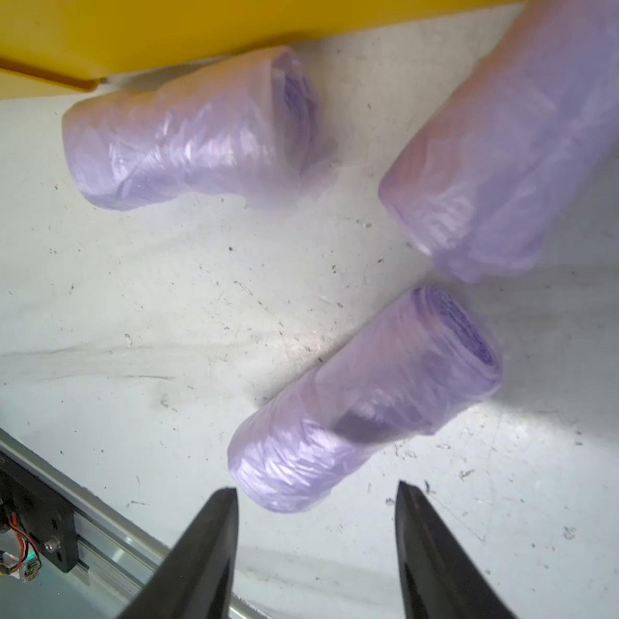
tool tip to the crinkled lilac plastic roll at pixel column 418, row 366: 4.5 cm
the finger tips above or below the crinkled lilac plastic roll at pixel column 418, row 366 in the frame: below
